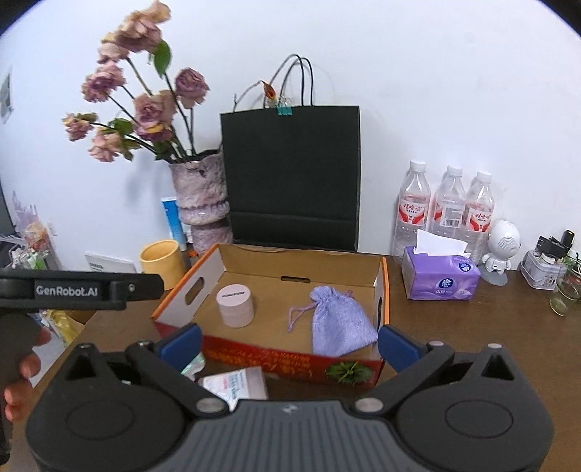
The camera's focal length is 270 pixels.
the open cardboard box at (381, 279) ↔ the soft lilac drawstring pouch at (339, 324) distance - 108 millimeters
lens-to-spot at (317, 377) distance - 326 millimeters
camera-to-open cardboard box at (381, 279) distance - 425 millimeters
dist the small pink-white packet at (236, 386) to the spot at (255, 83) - 562 millimeters
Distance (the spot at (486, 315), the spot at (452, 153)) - 323 millimeters
